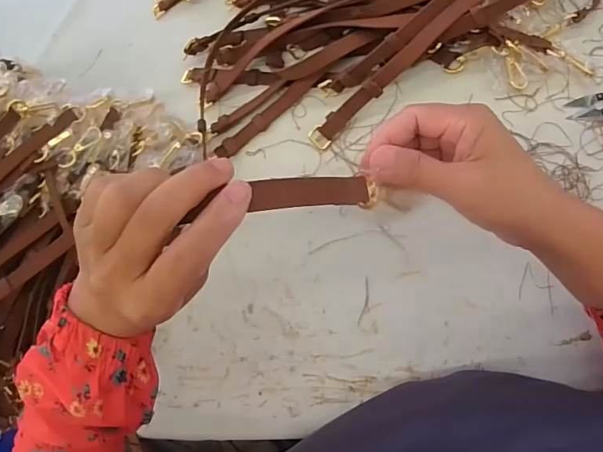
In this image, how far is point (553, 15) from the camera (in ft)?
1.34

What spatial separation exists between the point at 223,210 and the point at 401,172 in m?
0.12

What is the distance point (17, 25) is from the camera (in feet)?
2.27

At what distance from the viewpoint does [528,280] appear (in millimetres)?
381

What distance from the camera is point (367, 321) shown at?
0.42 metres

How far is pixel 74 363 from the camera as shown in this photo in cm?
27.0

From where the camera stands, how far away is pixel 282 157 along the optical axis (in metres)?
0.48

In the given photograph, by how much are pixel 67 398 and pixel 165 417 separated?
21.5 centimetres

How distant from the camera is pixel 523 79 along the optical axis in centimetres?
40.6

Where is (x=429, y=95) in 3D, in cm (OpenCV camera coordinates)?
(12.2, -12.5, 44.2)

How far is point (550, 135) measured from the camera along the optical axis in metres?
0.40

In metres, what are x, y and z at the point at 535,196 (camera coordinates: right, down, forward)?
(0.133, -0.015, 0.255)

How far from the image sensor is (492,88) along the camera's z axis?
16.69 inches

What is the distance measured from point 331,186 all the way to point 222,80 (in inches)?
11.32

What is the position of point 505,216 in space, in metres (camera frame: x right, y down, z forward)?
(0.118, -0.004, 0.266)

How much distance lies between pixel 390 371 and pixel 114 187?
29.3 cm

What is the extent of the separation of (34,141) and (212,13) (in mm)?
267
